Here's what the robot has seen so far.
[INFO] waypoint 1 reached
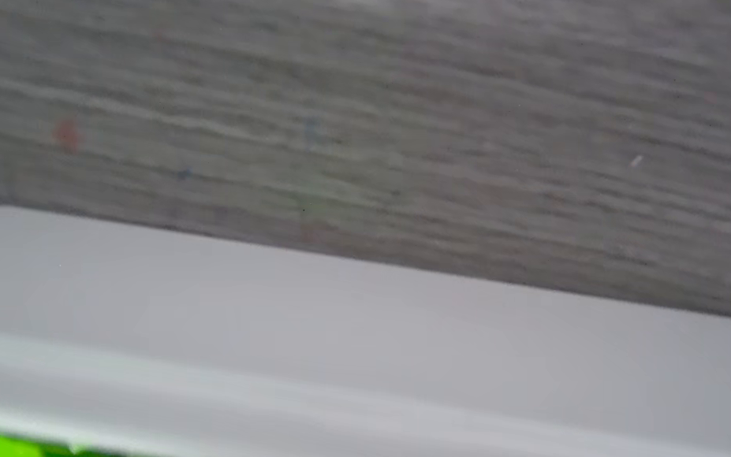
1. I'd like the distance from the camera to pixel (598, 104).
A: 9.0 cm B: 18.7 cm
A
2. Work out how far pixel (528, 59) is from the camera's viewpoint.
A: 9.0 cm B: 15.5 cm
A
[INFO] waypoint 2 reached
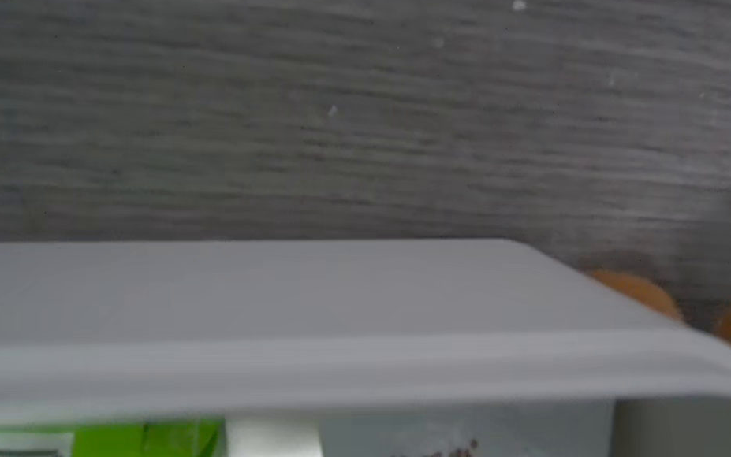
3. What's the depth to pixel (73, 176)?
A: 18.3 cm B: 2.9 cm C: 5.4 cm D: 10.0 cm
D
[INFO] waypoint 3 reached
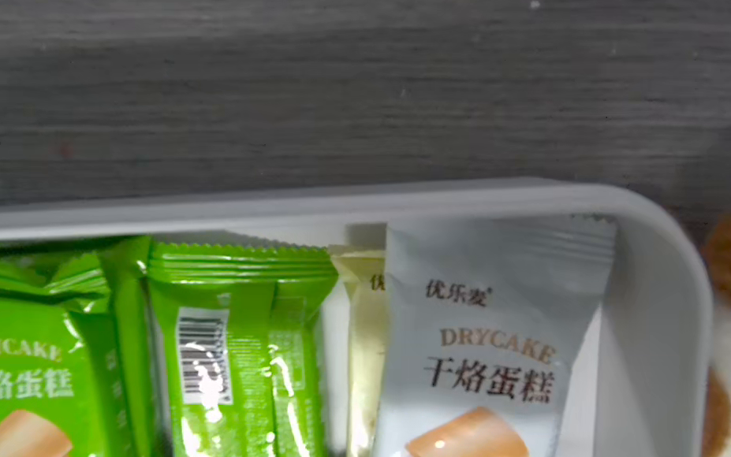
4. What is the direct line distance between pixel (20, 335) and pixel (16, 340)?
0.2 cm
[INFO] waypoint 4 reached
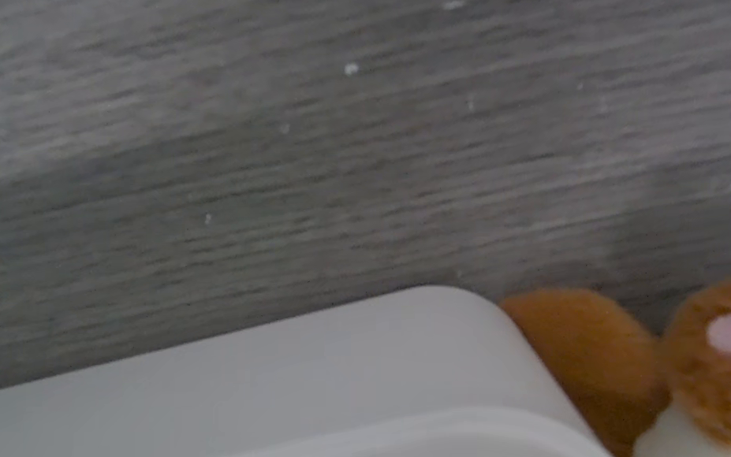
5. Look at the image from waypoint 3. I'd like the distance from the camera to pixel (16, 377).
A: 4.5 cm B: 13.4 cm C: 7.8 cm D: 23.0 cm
B
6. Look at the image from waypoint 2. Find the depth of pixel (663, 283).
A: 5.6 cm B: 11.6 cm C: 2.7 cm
B
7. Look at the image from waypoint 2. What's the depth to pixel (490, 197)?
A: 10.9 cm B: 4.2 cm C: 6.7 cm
A
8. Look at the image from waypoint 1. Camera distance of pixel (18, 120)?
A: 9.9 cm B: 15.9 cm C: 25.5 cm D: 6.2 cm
A
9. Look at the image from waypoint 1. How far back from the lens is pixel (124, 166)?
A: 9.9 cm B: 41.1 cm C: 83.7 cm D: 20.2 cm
A
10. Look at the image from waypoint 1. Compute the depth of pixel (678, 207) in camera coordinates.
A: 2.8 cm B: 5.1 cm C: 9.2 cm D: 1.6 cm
C
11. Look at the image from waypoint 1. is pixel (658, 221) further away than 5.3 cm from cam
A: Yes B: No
A
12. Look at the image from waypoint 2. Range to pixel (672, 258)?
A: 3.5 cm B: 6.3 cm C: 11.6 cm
C
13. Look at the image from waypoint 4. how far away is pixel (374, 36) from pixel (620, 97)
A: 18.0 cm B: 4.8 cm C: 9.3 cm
B
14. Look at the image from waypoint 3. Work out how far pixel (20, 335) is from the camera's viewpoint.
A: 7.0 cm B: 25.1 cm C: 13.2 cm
C
